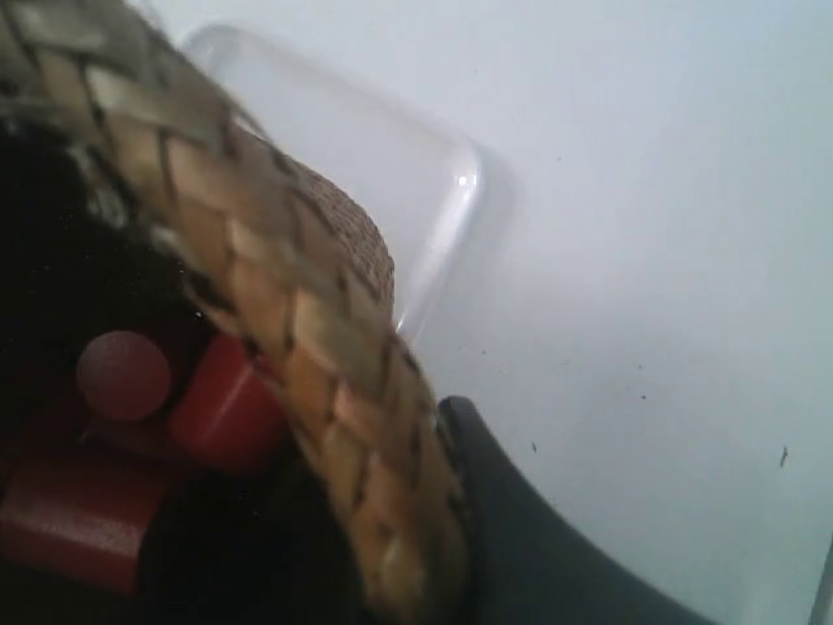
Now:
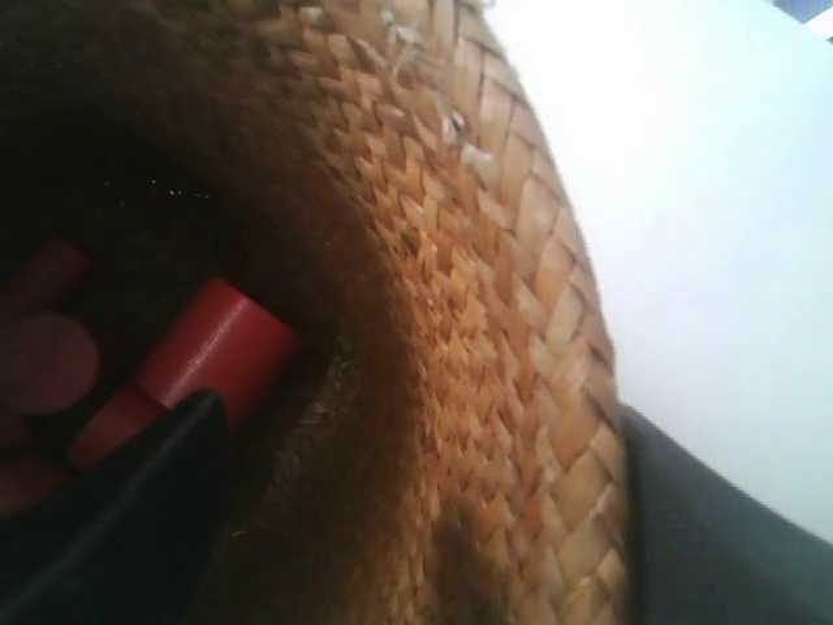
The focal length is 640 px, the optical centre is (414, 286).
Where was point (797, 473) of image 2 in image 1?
[815, 331]
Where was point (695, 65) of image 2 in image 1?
out of view
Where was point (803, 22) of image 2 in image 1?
out of view
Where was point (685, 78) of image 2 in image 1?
out of view
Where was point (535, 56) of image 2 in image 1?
out of view
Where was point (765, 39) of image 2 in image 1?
out of view
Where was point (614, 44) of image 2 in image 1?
out of view
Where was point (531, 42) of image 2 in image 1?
out of view
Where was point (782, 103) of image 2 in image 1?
out of view
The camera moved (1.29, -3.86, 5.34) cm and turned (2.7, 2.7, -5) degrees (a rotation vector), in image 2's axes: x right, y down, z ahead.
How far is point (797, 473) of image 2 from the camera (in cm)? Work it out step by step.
In image 1: (815, 331)
Lens distortion: small
Without the rotation = (815, 331) rotated by (-2.7, -2.7, 5) degrees = (770, 393)
Parallax in y = 393 - 473 = -80 px
Pixels from centre = 393 - 286 = 107 px
Depth = (focal length * move down - pixels from centre * move ahead) / parallax = (640 * (-3.86) - 107 * 5.34) / (-80) = (-2470.4 - 571.38) / (-80) = -3041.78 / (-80) = 38.0 cm
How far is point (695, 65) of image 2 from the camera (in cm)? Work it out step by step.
In image 1: out of view, so can't triangulate
Depth by eye: about 40.5 cm
